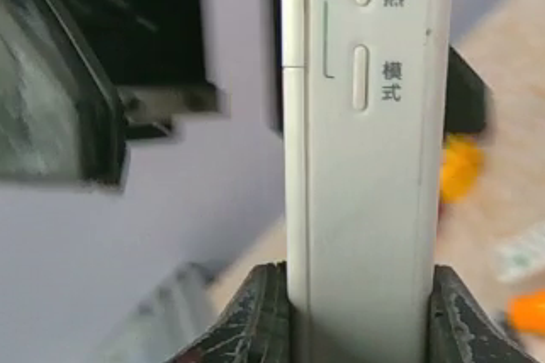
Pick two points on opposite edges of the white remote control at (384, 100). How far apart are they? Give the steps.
Real size: about 2.4 cm
Edges: (284, 100), (442, 100)
Size in the image = 442 - 284 = 158 px
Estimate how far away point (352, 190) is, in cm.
11.5
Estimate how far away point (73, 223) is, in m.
0.753
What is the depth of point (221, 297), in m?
0.749
